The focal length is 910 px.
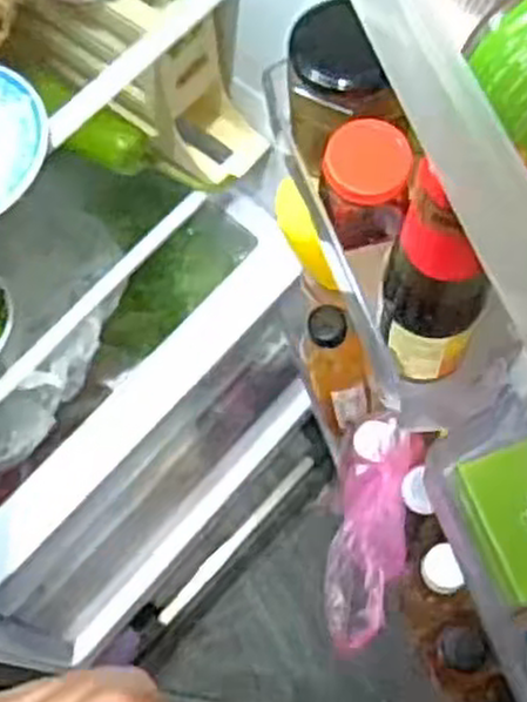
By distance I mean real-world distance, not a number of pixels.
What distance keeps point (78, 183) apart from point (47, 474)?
15.73 inches

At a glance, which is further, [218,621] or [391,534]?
[218,621]

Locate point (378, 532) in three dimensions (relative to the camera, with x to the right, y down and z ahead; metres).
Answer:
(0.082, 0.128, 0.661)

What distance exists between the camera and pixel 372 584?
662 millimetres

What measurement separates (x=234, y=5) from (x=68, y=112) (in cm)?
18.0

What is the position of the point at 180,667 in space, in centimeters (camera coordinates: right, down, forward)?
(-11.5, 43.3, 128.4)

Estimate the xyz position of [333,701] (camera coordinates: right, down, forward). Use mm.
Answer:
(96, 478, 1288)

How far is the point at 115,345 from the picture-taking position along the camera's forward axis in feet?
3.604

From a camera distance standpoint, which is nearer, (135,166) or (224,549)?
(135,166)

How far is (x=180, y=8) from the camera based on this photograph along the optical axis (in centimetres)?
70.2

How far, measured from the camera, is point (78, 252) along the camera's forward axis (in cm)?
93.6

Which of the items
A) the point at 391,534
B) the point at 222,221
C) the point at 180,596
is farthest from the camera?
the point at 180,596

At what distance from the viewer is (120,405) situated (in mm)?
963

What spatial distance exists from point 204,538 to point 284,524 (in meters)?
0.132

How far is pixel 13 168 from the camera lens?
24.82 inches

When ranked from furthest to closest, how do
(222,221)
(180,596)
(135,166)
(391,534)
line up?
(180,596) > (222,221) > (135,166) > (391,534)

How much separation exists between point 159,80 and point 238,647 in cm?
83.9

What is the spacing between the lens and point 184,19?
27.72 inches

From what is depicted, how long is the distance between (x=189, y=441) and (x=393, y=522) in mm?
424

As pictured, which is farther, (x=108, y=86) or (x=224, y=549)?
(x=224, y=549)

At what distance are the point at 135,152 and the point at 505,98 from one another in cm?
65.9

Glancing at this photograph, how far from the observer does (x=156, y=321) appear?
1.136 m

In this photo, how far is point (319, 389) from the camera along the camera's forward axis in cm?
77.5
